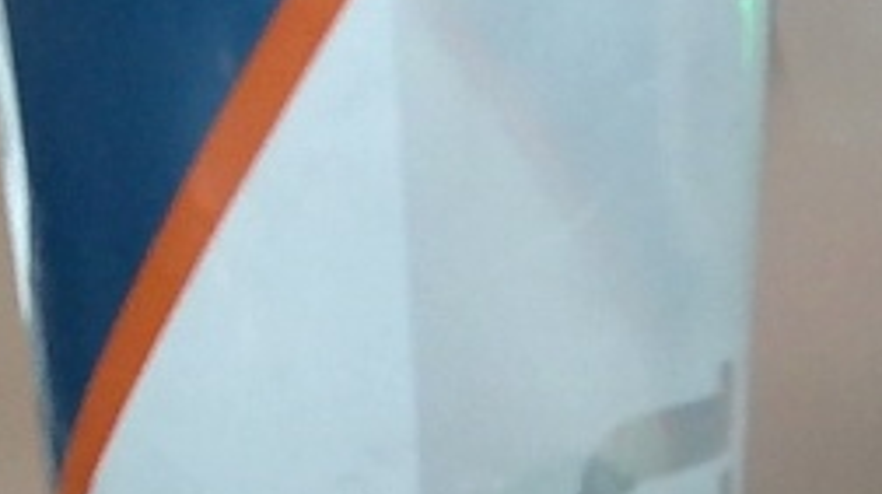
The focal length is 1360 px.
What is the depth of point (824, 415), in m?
0.507
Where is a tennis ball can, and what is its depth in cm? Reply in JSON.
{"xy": [383, 397], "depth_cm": 9.6}
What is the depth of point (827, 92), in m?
0.733
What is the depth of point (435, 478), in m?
0.098
